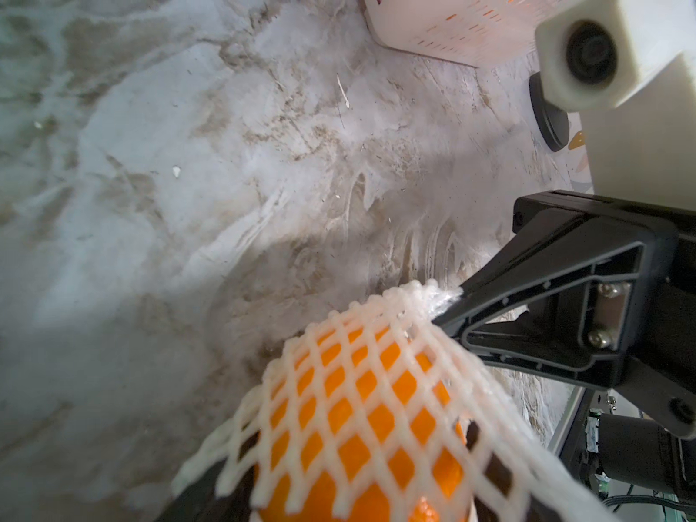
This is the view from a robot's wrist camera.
(1) Report the depth value at the spot at [64, 469]. [cm]
Solution: Approximately 8.1 centimetres
(2) Report the depth value at the spot at [361, 241]. [cm]
Solution: Approximately 16.3 centimetres
(3) Report the depth value at the spot at [255, 210]. [cm]
Solution: Approximately 12.9 centimetres
